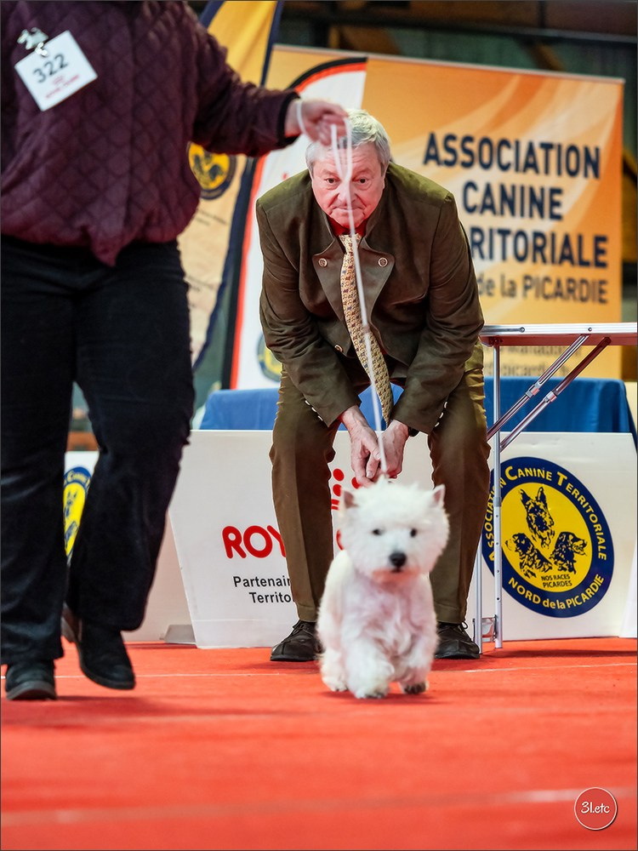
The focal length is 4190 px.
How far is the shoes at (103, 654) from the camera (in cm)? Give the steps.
Endpoints: (68, 608), (111, 689)
Real span: about 16.4 cm
Span in the image = sqrt((111 - 68)^2 + (689 - 608)^2) = 92 px
Distance = focal length * real span / span in the image = 4190 * 16.4 / 92 = 746.9 cm
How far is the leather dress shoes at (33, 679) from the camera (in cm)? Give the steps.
Endpoints: (5, 681), (55, 681)
Real span: about 8.8 cm
Span in the image = 55 - 5 = 50 px
Distance = focal length * real span / span in the image = 4190 * 8.8 / 50 = 737.4 cm
